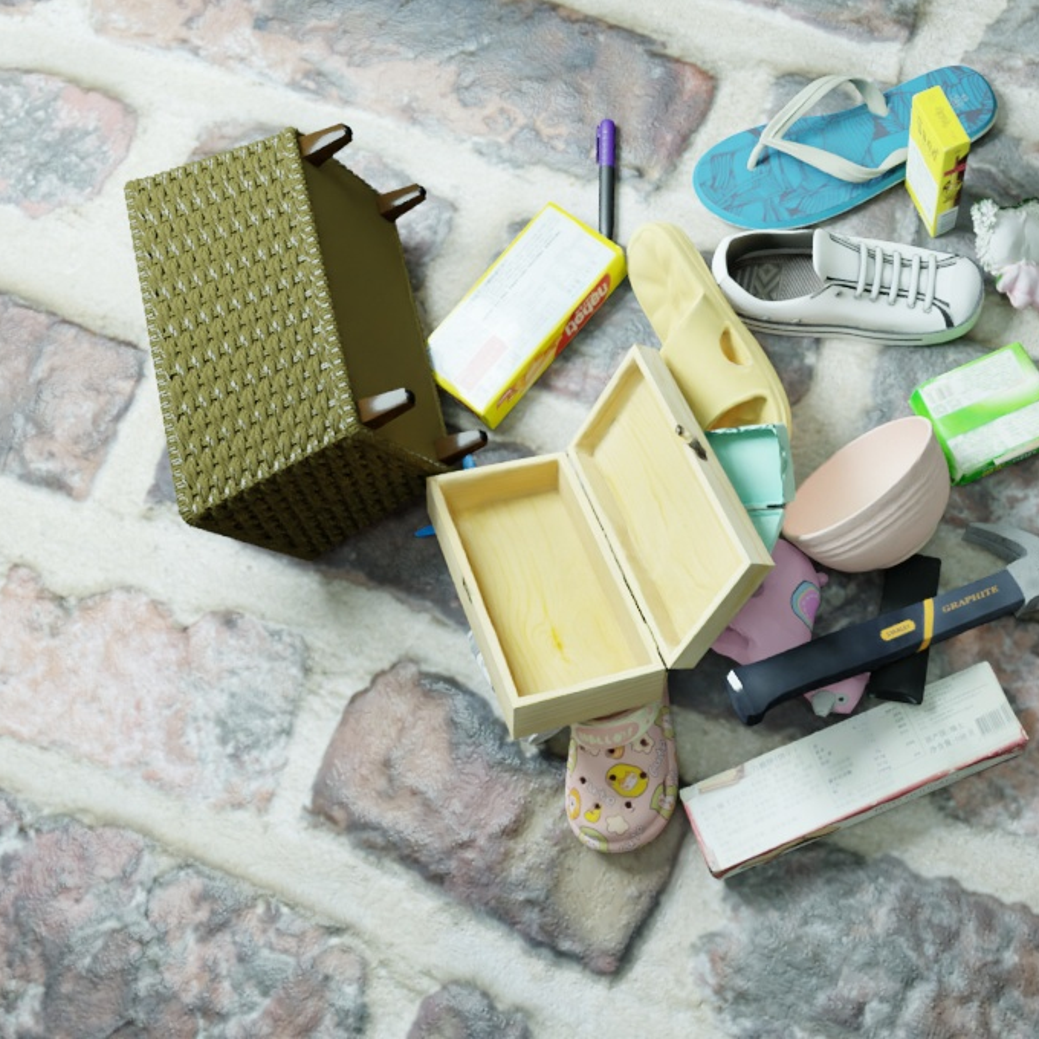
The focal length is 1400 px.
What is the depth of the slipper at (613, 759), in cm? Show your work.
Edges: (663, 684), (594, 850)
True size across the line of sight ≈ 14.5 cm
Size in pixels = √((663 - 594)² + (850 - 684)²) = 180 px
Depth = focal length × true size / size in pixels = 1400 × 14.5 / 180 = 112.8 cm
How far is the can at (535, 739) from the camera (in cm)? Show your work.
Edges: (468, 636), (556, 736)
True size across the line of sight ≈ 11.1 cm
Size in pixels = √((556 - 468)² + (736 - 636)²) = 133 px
Depth = focal length × true size / size in pixels = 1400 × 11.1 / 133 = 116.8 cm
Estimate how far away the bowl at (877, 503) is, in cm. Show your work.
Edges: (783, 536), (931, 425)
True size across the line of sight ≈ 15.2 cm
Size in pixels = √((931 - 783)² + (536 - 425)²) = 185 px
Depth = focal length × true size / size in pixels = 1400 × 15.2 / 185 = 115.0 cm
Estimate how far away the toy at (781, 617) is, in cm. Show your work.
Edges: (737, 613), (864, 693)
True size across the line of sight ≈ 12.3 cm
Size in pixels = √((864 - 737)² + (693 - 613)²) = 150 px
Depth = focal length × true size / size in pixels = 1400 × 12.3 / 150 = 114.8 cm
